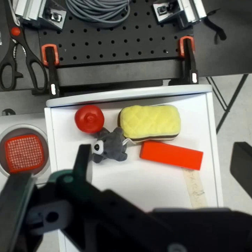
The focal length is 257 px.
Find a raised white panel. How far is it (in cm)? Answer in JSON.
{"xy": [131, 94], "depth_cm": 33.6}
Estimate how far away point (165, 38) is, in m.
0.517
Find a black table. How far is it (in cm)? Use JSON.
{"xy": [117, 73], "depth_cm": 51.6}
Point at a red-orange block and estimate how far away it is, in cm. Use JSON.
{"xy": [172, 155], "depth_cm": 38.0}
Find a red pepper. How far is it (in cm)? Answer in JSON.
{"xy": [89, 119], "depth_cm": 33.4}
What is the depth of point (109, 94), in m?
0.336
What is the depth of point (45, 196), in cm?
11.2
